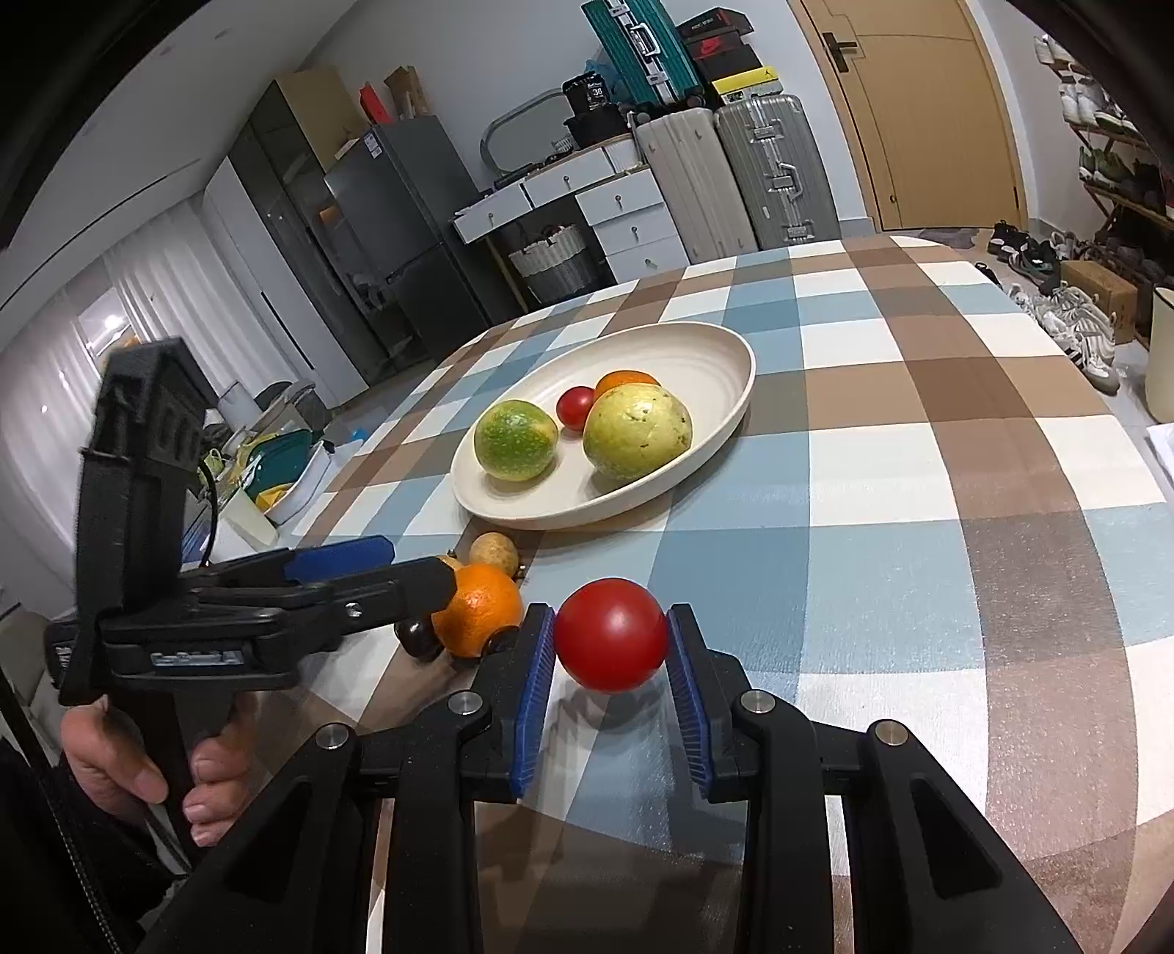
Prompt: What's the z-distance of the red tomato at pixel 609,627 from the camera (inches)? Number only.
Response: 4.8

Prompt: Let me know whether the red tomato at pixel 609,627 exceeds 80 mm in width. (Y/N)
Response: N

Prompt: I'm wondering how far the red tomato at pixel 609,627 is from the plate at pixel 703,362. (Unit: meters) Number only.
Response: 0.248

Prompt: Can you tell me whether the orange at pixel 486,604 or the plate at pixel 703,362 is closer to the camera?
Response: orange

